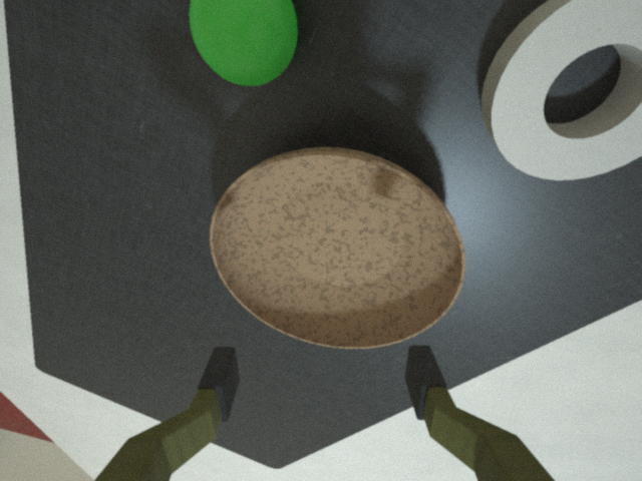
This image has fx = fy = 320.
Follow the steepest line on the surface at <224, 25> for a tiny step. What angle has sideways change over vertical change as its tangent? 82 deg
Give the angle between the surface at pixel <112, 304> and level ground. 0 deg
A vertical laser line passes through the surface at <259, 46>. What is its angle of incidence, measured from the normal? 36 deg
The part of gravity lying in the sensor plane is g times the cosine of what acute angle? 51 deg
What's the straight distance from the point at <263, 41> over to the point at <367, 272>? 14 centimeters
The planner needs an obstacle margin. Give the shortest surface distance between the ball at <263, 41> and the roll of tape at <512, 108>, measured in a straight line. 8 centimeters
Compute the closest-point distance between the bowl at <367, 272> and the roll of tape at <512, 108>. 3 centimeters
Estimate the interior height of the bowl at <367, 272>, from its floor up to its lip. 3 centimeters
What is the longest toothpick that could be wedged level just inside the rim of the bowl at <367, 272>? 13 centimeters
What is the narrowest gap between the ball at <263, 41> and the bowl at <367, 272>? 3 centimeters
